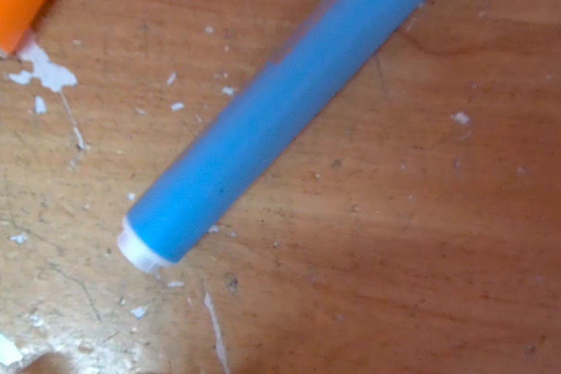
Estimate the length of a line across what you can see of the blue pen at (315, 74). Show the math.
Actual size: about 1.4 cm
Opposite edges: (283, 45), (335, 93)
Size in the image = sqrt((335 - 283)^2 + (93 - 45)^2) = 71 px
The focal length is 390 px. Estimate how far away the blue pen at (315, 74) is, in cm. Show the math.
Depth = focal length * actual size / size in the image = 390 * 1.4 / 71 = 7.7 cm
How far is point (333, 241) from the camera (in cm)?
9.4
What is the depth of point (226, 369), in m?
0.097
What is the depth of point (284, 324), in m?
0.096
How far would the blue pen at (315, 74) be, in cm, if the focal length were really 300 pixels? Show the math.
Depth = focal length * actual size / size in the image = 300 * 1.4 / 71 = 5.9 cm
